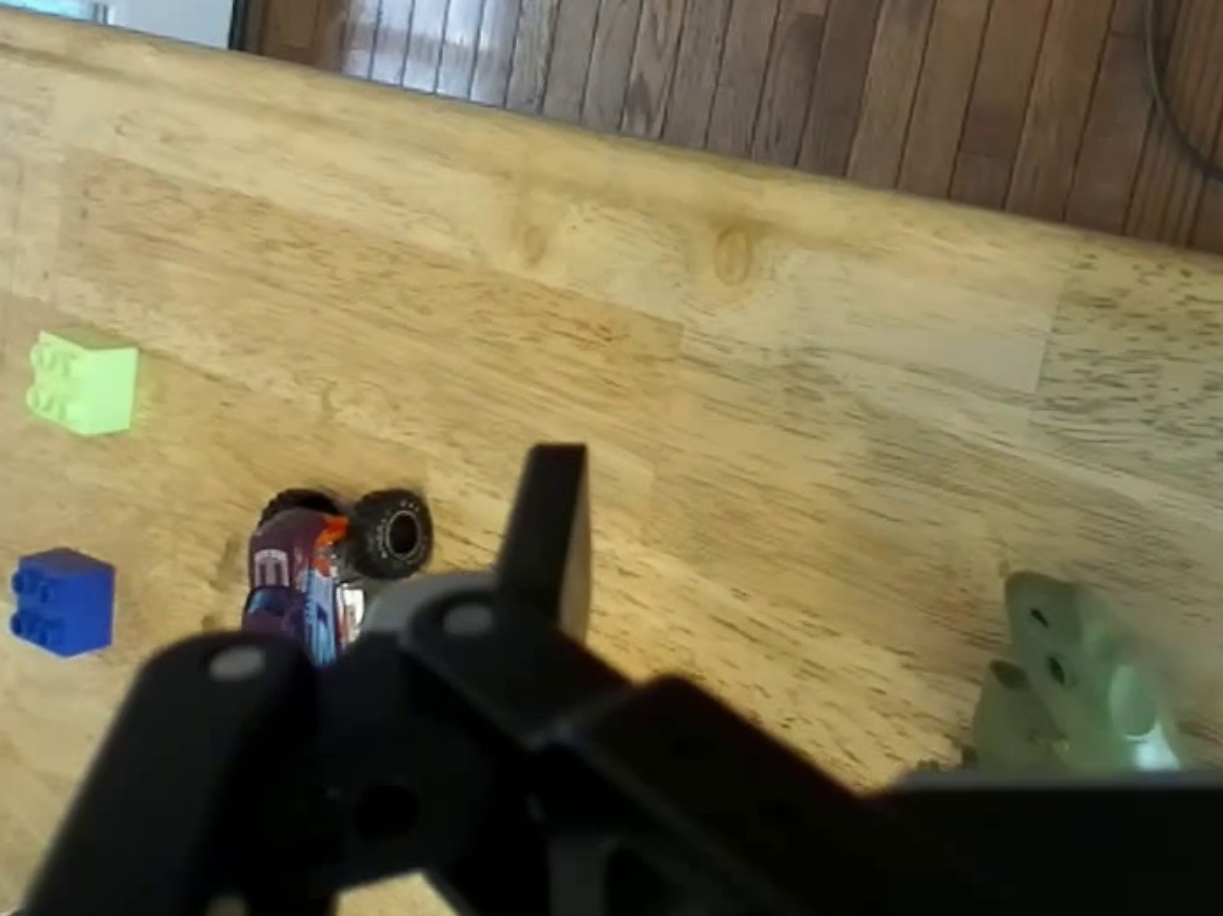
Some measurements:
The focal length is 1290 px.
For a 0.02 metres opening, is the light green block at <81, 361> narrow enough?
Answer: no
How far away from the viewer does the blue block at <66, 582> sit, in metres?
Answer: 0.480 metres
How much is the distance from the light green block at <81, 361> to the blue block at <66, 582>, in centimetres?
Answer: 8.4 centimetres
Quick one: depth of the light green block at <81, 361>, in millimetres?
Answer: 465 millimetres
